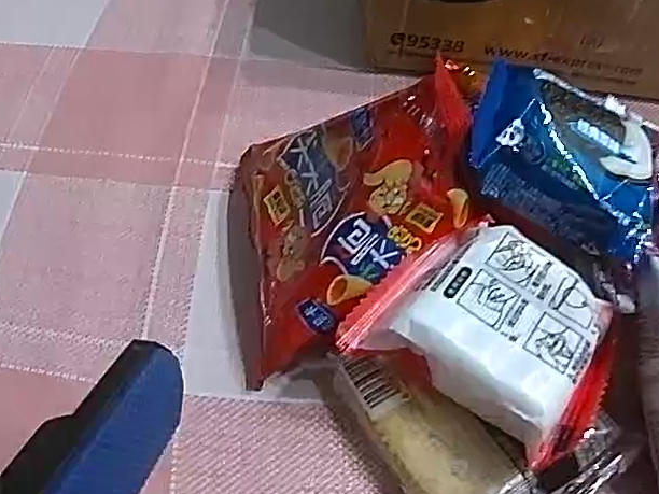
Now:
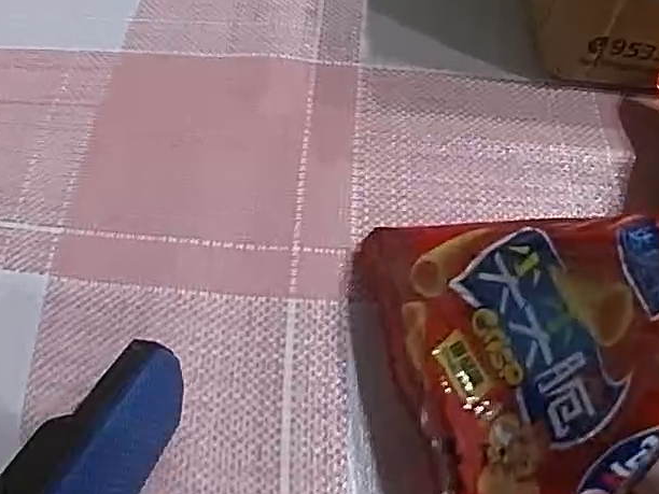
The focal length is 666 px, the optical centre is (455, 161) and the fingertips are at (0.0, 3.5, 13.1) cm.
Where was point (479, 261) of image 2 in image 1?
[290, 143]
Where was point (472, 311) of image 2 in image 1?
[284, 171]
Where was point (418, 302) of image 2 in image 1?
[259, 175]
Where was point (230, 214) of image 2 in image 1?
[143, 142]
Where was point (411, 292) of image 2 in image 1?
[257, 171]
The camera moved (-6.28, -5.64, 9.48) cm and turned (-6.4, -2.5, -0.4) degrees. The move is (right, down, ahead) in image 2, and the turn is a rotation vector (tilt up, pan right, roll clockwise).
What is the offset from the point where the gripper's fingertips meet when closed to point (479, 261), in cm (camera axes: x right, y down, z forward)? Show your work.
In image 1: (290, 143)
Lens distortion: small
Corrected for the turn = (290, 143) rotated by (6.4, 2.5, 0.4) degrees = (320, 67)
Shift in y = 67 - 261 = -194 px
Pixels from centre = 67 - 161 = -94 px
Depth = (focal length * move down - pixels from centre * move ahead) / shift = (666 * (-5.64) - (-94) * 9.48) / (-194) = (-3756.24 - (-891.12)) / (-194) = -2865.12 / (-194) = 14.8 cm
Right of the camera = (x - centre x) * depth / focal length = (479 - 455) * 14.8 / 666 = 0.5 cm
Down from the camera = (y - centre y) * depth / focal length = (261 - 161) * 14.8 / 666 = 2.2 cm
From the fingertips = (right, down, depth) - fingertips = (0.5, 2.2, 14.8) - (0.0, 3.5, 13.1) = (0.5, -1.3, 1.7) cm
Between the fingers? no
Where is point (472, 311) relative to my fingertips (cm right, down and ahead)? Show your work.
In image 1: (284, 171)
Lens distortion: small
Corrected for the turn = (284, 171) rotated by (6.4, 2.5, 0.4) degrees = (314, 96)
Shift in y = 96 - 311 = -215 px
Pixels from centre = 96 - 161 = -65 px
Depth = (focal length * move down - pixels from centre * move ahead) / shift = (666 * (-5.64) - (-65) * 9.48) / (-215) = (-3756.24 - (-616.2)) / (-215) = -3140.04 / (-215) = 14.6 cm
Right of the camera = (x - centre x) * depth / focal length = (472 - 455) * 14.6 / 666 = 0.4 cm
Down from the camera = (y - centre y) * depth / focal length = (311 - 161) * 14.6 / 666 = 3.3 cm
From the fingertips = (right, down, depth) - fingertips = (0.4, 3.3, 14.6) - (0.0, 3.5, 13.1) = (0.4, -0.2, 1.5) cm
Between the fingers? no
